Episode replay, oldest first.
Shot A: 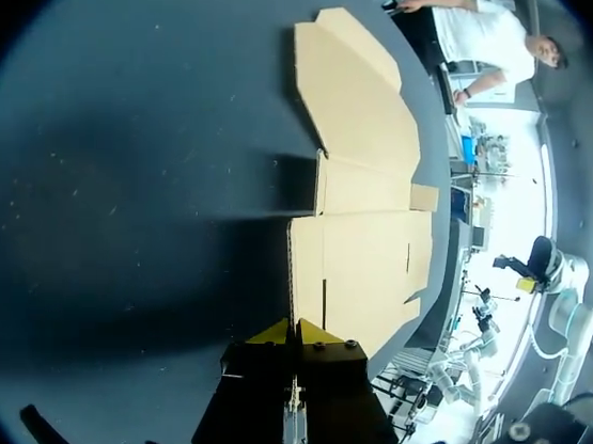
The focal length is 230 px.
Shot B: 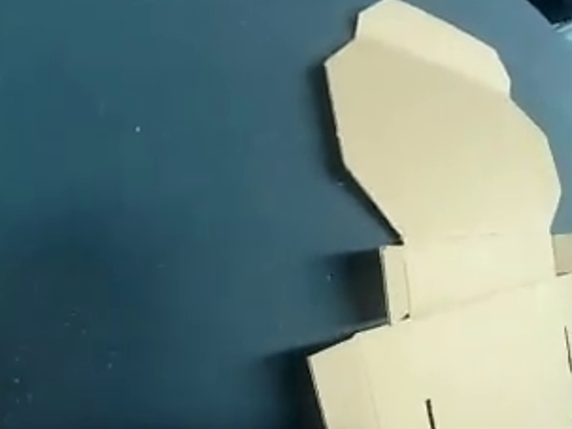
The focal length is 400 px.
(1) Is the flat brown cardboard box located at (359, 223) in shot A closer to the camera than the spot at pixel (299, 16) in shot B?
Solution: Yep.
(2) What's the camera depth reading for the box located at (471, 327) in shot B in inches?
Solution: Roughly 8.5 inches.
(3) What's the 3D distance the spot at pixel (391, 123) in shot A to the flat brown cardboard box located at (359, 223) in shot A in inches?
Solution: Roughly 5.9 inches.
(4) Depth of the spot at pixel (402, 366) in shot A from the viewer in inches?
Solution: Roughly 59.5 inches.
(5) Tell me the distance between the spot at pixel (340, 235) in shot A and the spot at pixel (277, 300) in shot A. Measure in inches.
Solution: Roughly 2.7 inches.
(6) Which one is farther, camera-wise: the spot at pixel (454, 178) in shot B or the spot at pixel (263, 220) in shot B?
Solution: The spot at pixel (454, 178) in shot B.
